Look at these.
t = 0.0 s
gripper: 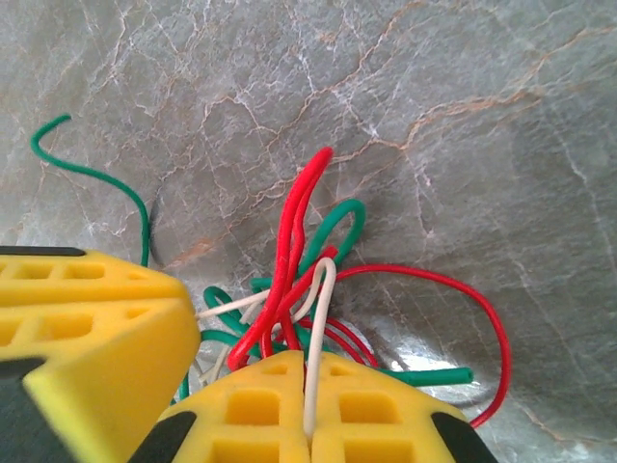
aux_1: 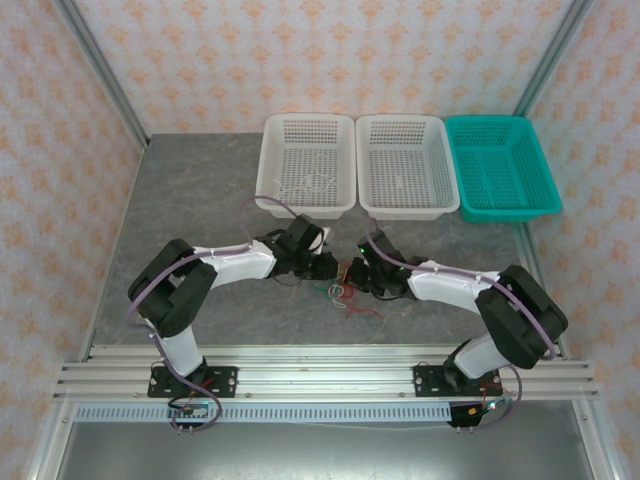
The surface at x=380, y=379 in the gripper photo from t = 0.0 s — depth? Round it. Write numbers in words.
three inches

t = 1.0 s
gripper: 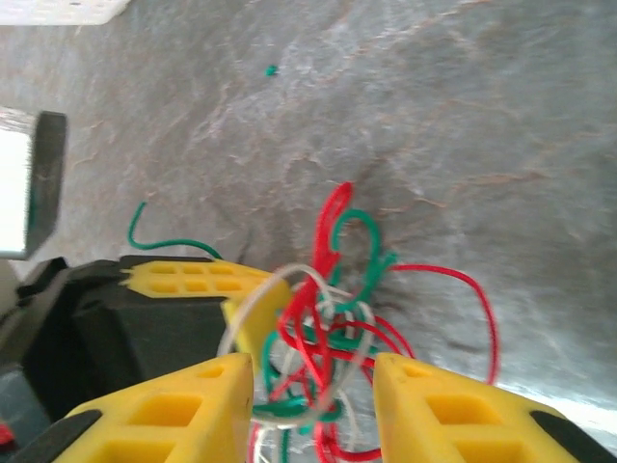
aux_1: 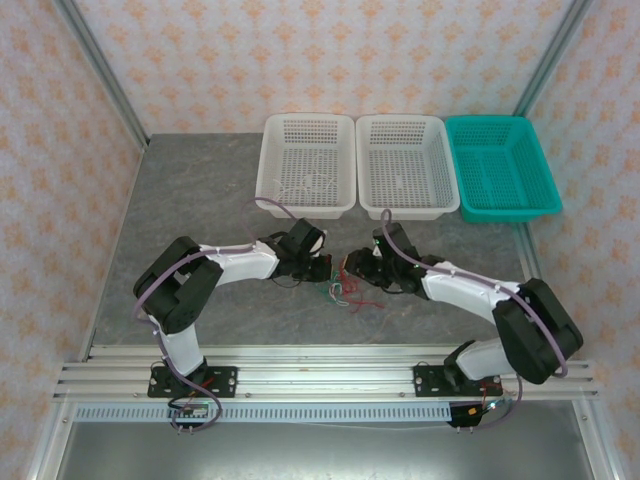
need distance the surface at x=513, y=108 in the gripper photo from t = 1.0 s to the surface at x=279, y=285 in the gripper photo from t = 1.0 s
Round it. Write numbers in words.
four inches

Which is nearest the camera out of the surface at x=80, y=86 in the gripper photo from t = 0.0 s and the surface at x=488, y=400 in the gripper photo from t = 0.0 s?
the surface at x=488, y=400 in the gripper photo from t = 0.0 s

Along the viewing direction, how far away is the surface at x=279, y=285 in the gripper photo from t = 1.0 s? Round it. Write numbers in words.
six inches

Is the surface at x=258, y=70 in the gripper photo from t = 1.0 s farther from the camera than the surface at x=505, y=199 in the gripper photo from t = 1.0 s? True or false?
true

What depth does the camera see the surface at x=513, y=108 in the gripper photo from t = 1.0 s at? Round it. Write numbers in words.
four inches

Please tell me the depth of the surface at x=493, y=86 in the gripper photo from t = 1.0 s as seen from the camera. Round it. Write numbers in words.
four inches

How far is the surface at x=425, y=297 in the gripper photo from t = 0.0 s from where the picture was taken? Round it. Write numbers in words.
four inches

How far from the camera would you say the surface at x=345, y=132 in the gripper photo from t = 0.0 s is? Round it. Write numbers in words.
four inches

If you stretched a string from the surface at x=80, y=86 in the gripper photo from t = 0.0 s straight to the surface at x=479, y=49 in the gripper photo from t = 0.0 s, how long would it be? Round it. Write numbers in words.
seven inches

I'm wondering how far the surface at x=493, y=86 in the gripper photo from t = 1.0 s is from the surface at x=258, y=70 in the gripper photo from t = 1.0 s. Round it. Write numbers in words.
four inches

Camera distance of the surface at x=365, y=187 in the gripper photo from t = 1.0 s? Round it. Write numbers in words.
six inches

